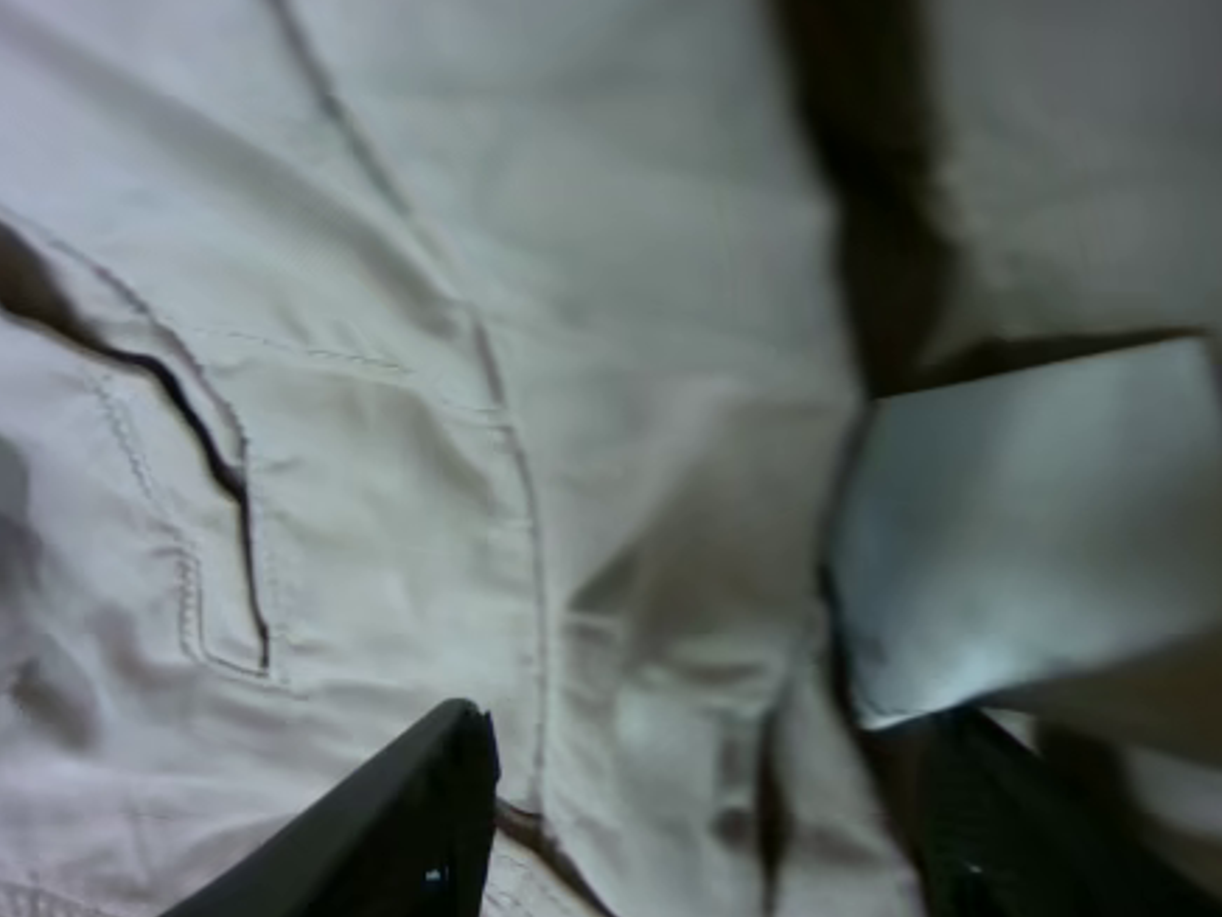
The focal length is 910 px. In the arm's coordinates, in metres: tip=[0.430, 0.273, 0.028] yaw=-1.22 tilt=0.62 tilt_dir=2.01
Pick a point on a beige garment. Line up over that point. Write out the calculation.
Beige garment: at (522, 520)
Going straight down, the gripper lands at: (702, 750)
Gap right in the picture: about -0.026 m
Gap up in the picture: about 0.018 m
Picture right, in the arm's axes = (cos(yaw), sin(yaw)) = (cos(-1.22), sin(-1.22)) = (0.344, -0.939)
Picture up, in the arm's axes = (-sin(yaw), cos(yaw)) = (0.939, 0.344)
Move = gap right * picture right + gap up * picture up = -0.026 * (0.344, -0.939) + 0.018 * (0.939, 0.344) = (0.008, 0.031) m
Target = tip + move = (0.430, 0.273) + (0.008, 0.031) = (0.438, 0.304) m
Length of the move = sqrt(0.008^2 + 0.031^2) = 0.032 m
Lined up already (within 0.02 m)? 0.032 >= 0.02, so no
